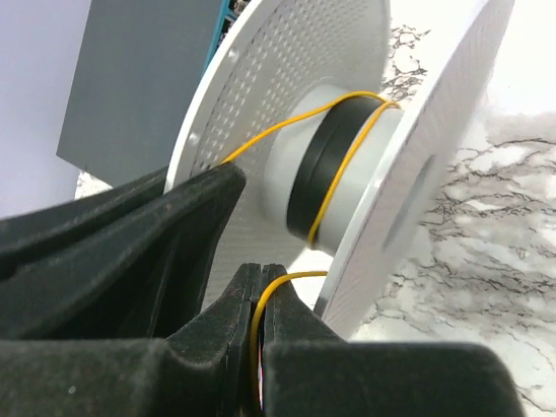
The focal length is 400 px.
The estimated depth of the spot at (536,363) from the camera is 23.6 cm.
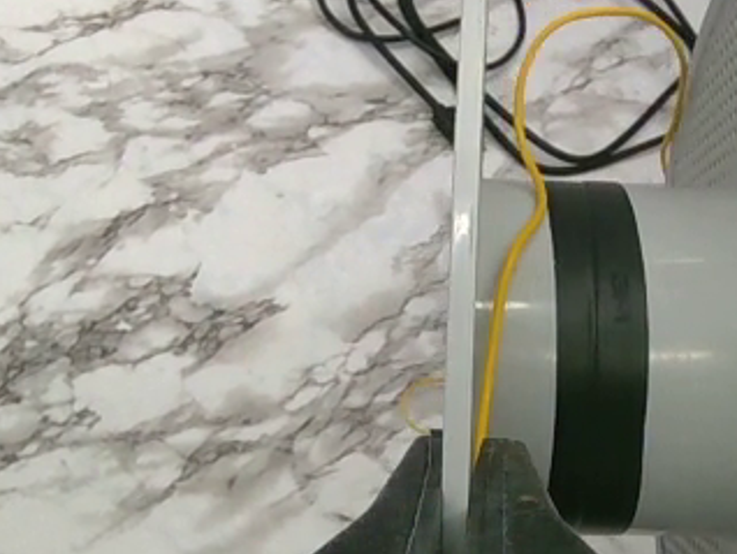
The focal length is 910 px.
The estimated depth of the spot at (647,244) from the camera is 17.7 cm.
